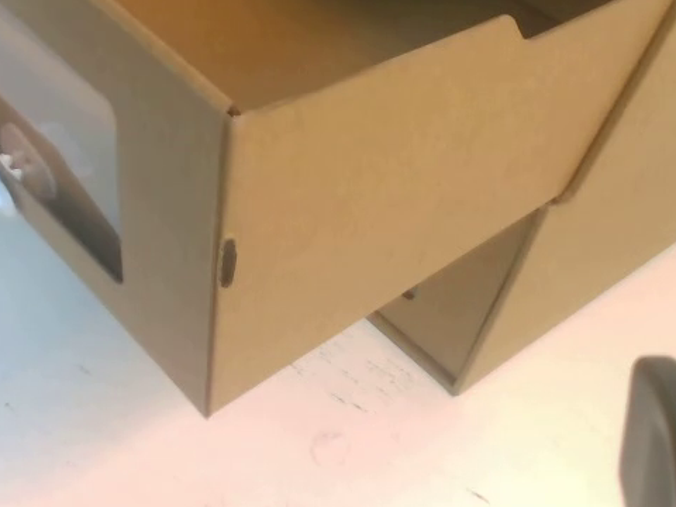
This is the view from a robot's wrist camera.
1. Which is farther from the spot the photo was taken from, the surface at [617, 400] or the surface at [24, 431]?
Comparing the surface at [24, 431] and the surface at [617, 400], the more distant object is the surface at [617, 400].
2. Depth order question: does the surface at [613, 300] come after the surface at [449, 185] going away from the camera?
Yes
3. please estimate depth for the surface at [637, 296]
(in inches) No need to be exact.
The range from the camera to the surface at [637, 296] is 24 inches.
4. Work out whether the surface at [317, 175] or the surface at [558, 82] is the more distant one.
Of the two, the surface at [317, 175] and the surface at [558, 82], the farther is the surface at [558, 82].
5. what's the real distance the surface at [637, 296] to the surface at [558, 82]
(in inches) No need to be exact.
The distance of the surface at [637, 296] from the surface at [558, 82] is about 13 inches.
